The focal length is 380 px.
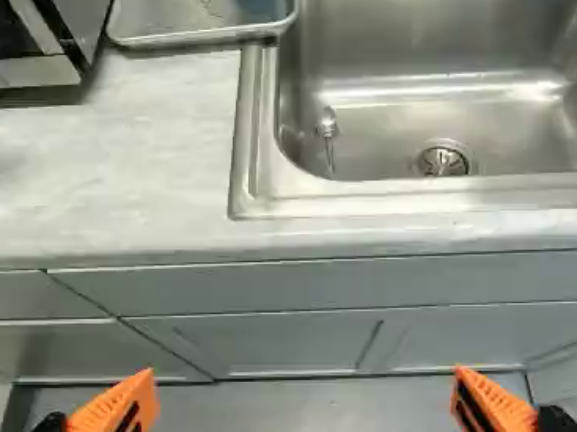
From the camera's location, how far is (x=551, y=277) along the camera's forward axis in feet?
1.46

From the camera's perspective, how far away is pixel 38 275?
0.43 meters

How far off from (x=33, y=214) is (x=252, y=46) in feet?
1.09

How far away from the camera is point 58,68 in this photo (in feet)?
1.43

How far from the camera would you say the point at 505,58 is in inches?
26.40

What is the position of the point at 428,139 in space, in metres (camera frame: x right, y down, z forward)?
(0.227, -0.120, 0.637)

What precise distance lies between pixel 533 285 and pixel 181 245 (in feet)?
1.43

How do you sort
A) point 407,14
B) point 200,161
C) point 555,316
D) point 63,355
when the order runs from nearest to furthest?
1. point 200,161
2. point 555,316
3. point 407,14
4. point 63,355

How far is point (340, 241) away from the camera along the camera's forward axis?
0.39m

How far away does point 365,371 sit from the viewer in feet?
2.87

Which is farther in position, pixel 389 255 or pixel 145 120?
pixel 145 120

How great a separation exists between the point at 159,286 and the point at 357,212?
251 mm

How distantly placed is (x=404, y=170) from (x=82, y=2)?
459mm

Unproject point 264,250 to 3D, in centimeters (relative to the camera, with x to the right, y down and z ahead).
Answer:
(-2.5, 3.8, 39.4)

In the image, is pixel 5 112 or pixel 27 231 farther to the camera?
pixel 5 112

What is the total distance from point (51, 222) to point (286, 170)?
0.840 ft

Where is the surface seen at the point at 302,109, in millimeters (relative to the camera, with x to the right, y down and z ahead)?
(25, -174, 683)

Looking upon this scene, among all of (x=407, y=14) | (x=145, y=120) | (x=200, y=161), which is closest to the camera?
(x=200, y=161)

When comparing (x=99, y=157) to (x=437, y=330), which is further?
(x=437, y=330)

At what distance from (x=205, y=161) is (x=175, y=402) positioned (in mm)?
799

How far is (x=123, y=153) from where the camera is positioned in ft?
1.48

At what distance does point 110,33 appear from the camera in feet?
1.69

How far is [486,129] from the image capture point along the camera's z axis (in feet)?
2.08
